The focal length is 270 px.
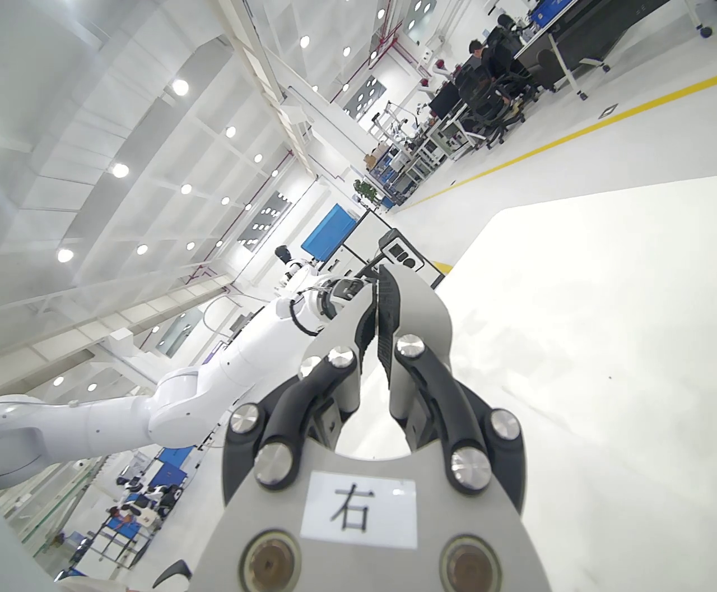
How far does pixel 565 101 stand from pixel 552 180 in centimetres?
160.3

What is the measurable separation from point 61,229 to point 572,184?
519.3 cm

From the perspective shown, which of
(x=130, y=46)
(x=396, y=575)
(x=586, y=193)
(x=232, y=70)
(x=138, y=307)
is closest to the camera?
(x=396, y=575)

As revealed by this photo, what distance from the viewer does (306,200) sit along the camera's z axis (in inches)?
249.74

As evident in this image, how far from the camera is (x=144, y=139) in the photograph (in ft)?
10.632

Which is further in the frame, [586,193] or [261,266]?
[261,266]

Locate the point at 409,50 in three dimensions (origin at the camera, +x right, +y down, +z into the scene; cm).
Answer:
(123.1, -528.7, 586.5)

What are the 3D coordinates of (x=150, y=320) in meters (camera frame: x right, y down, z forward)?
(-3.930, 0.717, 4.990)

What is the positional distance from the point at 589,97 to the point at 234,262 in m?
6.448

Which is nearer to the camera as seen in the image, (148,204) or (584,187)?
(584,187)

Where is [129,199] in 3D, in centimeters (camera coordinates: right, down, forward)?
(-320.9, -118.6, 365.4)

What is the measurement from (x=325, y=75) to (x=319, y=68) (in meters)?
0.284

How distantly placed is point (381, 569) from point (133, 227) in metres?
5.356

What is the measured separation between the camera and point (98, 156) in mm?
2859

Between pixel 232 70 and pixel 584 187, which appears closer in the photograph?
pixel 584 187

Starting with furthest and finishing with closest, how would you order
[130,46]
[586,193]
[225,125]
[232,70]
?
1. [225,125]
2. [232,70]
3. [130,46]
4. [586,193]

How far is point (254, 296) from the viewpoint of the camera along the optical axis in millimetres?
6036

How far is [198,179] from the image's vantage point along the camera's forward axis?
14.967 feet

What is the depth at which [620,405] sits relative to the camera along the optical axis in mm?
189

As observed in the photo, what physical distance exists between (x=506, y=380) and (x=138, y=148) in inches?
179.30

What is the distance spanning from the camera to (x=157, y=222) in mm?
4382

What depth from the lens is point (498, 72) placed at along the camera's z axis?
140.77 inches

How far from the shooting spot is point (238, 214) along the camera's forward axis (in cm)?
616.1
